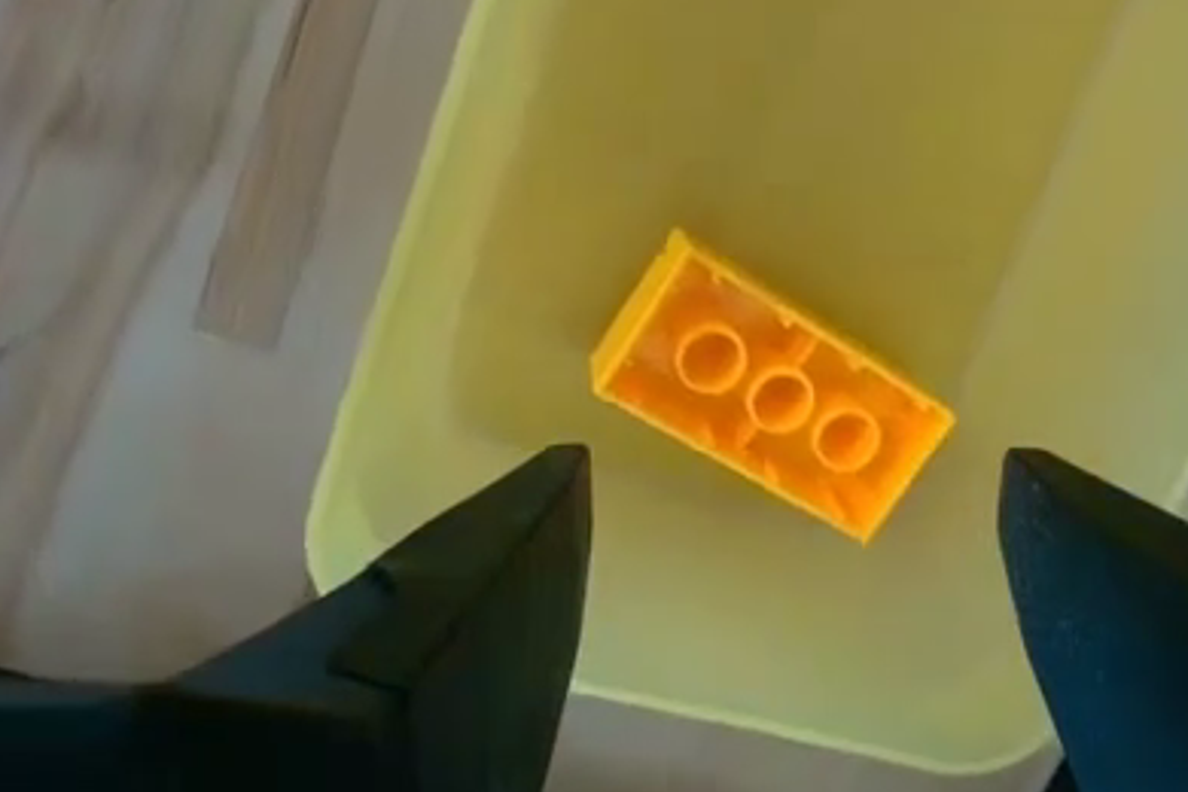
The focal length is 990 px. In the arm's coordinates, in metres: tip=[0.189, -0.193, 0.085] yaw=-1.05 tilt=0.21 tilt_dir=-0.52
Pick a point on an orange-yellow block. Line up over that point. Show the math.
Orange-yellow block: at (720, 364)
Where the gripper would land: (701, 330)
Error right in the picture ≈ 0.004 m
Error up in the picture ≈ -0.007 m
Picture right, in the arm's axes = (cos(yaw), sin(yaw)) = (cos(-1.05), sin(-1.05)) = (0.498, -0.867)
Picture up, in the arm's axes = (-sin(yaw), cos(yaw)) = (0.867, 0.498)
Move = error right × picture right + error up × picture up = 0.004 × (0.498, -0.867) + (-0.007) × (0.867, 0.498) = (-0.004, -0.007) m
Target = tip + move = (0.189, -0.193) + (-0.004, -0.007) = (0.185, -0.200) m
Distance to move = √((-0.004)² + (-0.007)²) = 0.008 m
Already lined up (within 0.02 m)? 0.008 < 0.02, so yes
